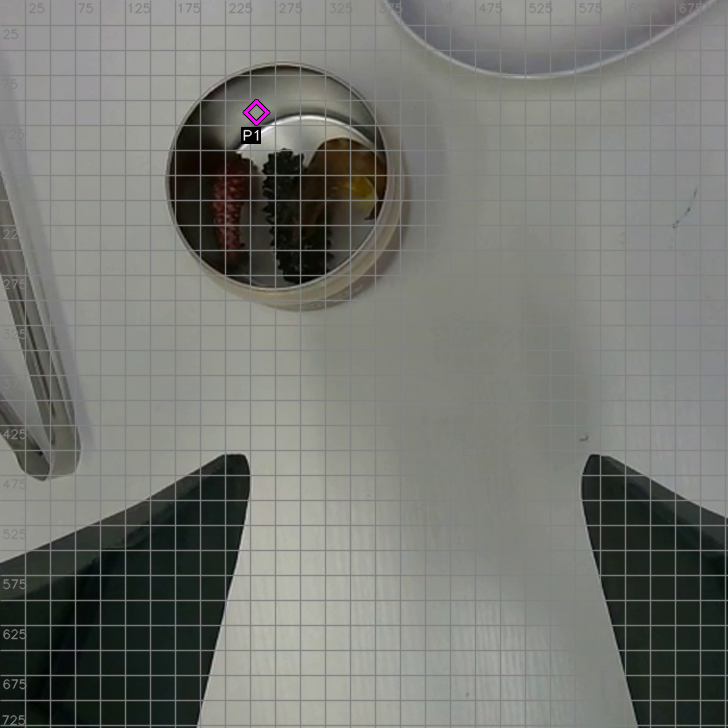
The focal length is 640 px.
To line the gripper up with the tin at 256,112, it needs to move 0.085m left.
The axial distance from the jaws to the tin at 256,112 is 0.247m.
